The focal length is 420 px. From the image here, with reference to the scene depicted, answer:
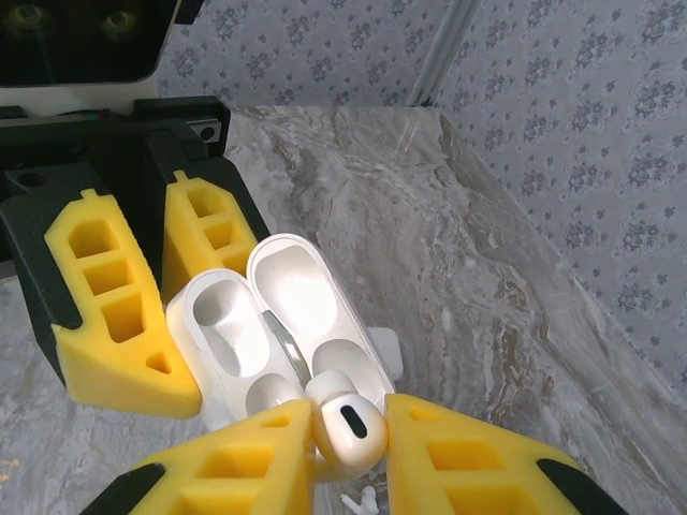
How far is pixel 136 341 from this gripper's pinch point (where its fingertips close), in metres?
0.055

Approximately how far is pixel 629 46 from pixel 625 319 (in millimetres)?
364

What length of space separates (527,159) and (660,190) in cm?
20.8

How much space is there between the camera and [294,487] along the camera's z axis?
2.42 inches

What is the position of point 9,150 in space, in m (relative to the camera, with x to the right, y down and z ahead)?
(-0.089, -0.028, 0.110)

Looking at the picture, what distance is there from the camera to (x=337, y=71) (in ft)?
2.495

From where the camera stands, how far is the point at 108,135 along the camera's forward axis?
125 millimetres

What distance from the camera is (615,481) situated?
432mm

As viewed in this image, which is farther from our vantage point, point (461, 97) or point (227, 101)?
point (461, 97)

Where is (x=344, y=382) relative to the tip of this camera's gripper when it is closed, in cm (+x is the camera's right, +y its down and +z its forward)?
(-0.1, -0.8, -0.2)

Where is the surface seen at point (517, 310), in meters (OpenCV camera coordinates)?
(0.225, 0.070, 0.546)

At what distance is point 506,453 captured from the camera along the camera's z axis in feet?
0.215

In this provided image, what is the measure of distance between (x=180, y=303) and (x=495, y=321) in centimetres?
48.7

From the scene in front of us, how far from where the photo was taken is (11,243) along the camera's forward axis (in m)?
0.100

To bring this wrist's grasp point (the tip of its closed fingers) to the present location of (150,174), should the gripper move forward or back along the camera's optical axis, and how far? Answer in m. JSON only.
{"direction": "forward", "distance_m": 0.041}

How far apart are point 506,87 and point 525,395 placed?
1.672 feet

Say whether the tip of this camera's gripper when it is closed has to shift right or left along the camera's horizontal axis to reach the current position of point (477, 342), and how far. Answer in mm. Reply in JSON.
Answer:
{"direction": "right", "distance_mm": 154}

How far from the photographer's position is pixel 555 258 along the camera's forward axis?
0.638 metres

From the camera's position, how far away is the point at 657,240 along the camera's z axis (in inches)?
21.13

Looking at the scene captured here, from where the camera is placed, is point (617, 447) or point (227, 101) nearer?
point (617, 447)

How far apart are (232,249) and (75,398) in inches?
2.30

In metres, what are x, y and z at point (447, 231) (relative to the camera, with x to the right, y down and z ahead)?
(0.147, -0.037, 0.607)

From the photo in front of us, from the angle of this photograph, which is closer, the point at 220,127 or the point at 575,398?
the point at 220,127

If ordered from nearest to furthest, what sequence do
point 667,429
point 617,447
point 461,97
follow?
1. point 617,447
2. point 667,429
3. point 461,97

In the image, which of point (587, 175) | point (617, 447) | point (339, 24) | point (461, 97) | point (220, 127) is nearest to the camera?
point (220, 127)

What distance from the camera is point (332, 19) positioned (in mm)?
680

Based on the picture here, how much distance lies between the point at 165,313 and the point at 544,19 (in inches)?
28.71
